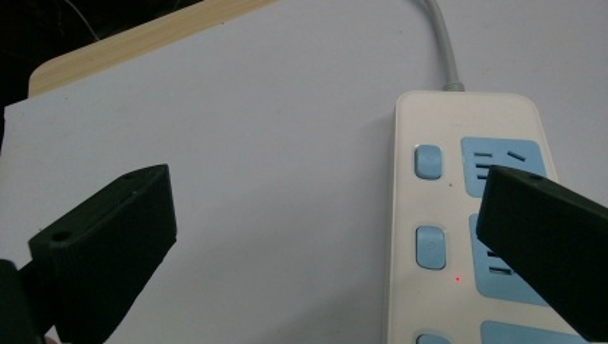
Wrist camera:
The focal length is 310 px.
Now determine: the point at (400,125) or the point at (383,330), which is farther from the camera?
The point at (400,125)

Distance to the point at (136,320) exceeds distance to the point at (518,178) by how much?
7.7cm

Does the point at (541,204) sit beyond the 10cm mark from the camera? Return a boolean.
False

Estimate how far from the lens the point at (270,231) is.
17.3cm

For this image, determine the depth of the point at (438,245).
12.6cm

